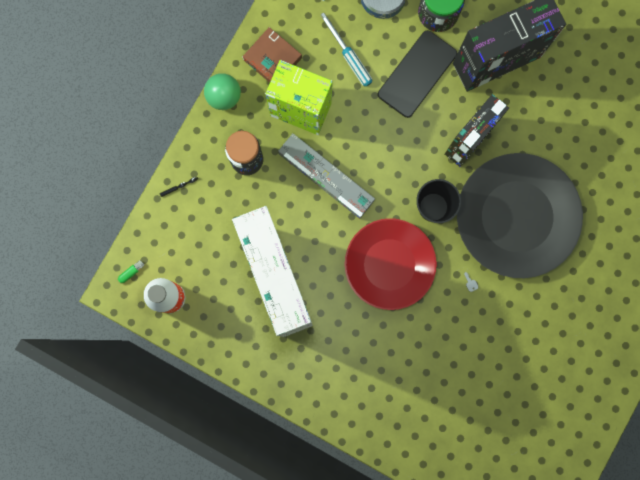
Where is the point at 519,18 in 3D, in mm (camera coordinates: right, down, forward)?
(331, -368, 1668)

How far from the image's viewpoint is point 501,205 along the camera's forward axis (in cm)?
183.2

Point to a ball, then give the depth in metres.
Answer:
(222,91), 1.790 metres

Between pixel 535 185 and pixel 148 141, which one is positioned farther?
pixel 148 141

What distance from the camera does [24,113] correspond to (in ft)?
8.55

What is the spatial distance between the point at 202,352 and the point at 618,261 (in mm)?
771

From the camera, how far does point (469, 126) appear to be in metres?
1.69

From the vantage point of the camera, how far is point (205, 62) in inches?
103.20

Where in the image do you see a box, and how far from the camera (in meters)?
(270, 54), 1.837 meters

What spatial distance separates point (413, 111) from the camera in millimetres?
1845

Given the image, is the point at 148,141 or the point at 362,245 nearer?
the point at 362,245

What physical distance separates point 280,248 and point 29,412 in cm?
128.7

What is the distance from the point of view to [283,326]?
4.931ft

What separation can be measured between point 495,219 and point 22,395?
1.35 metres

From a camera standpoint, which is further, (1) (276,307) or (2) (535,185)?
(2) (535,185)

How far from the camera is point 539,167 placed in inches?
71.88

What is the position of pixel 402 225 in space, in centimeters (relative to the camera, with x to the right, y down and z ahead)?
(14.9, -2.6, 181.2)

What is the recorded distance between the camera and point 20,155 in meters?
2.60

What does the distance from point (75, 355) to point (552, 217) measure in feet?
2.93
